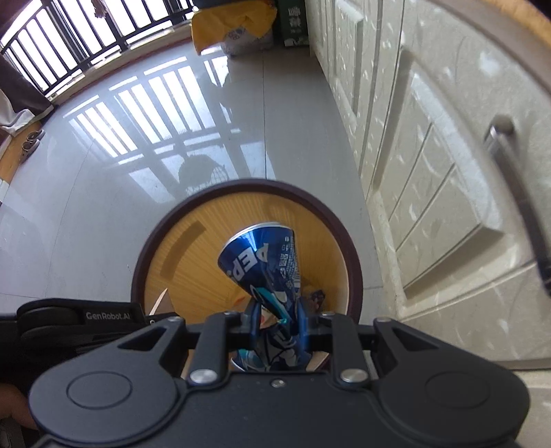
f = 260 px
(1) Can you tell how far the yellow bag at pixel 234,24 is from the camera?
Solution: 0.706 meters
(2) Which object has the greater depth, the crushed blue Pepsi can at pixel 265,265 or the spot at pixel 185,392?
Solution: the crushed blue Pepsi can at pixel 265,265
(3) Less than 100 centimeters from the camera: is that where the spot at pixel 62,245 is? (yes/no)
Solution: yes
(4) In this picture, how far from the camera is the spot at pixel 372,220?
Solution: 0.435 meters
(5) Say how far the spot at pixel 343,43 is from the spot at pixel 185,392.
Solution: 0.544 meters
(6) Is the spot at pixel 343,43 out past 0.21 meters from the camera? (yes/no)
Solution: yes
